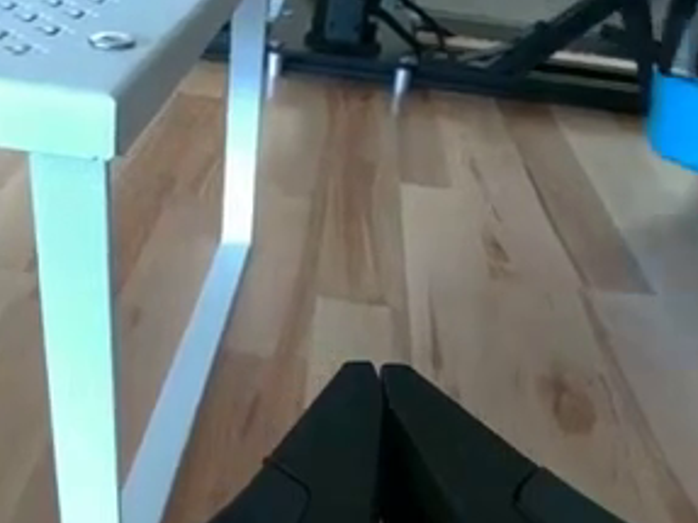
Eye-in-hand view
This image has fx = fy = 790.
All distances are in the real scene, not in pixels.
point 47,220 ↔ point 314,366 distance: 194 mm
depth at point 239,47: 352 mm
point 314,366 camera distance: 335 mm
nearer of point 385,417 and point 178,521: point 385,417
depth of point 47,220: 155 mm
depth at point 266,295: 377 mm
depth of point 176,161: 489 mm
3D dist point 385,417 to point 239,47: 292 mm
